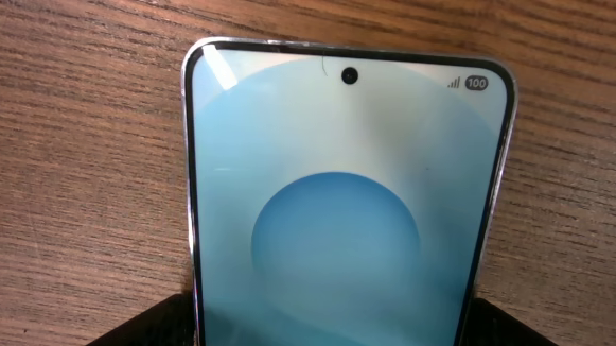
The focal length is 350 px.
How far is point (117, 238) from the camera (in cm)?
9.1
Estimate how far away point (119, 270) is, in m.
0.094
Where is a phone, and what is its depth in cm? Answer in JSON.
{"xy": [347, 139], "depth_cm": 7.6}
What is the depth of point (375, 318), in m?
0.088
